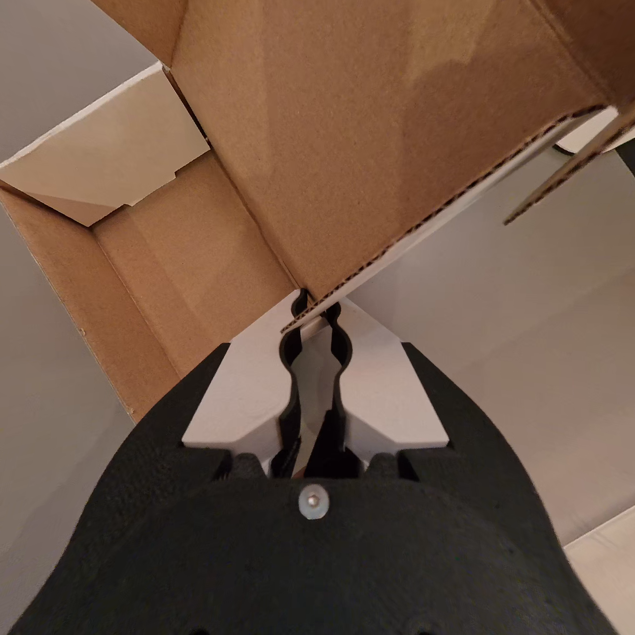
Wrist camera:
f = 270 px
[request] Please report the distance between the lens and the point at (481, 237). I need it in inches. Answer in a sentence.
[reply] The point at (481, 237) lies at roughly 7.0 inches from the camera.
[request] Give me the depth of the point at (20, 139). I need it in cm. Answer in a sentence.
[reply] From where the picture was taken, the point at (20, 139) is about 19.5 centimeters away.
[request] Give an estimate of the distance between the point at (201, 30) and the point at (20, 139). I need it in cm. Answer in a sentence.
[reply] A straight line from the point at (201, 30) to the point at (20, 139) would be 18.1 centimeters long.
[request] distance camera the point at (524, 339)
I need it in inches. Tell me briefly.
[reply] The depth of the point at (524, 339) is 6.8 inches.
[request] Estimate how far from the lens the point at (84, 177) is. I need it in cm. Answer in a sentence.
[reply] The distance between the lens and the point at (84, 177) is 15.7 centimeters.
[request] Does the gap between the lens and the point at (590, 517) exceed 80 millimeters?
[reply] Yes.
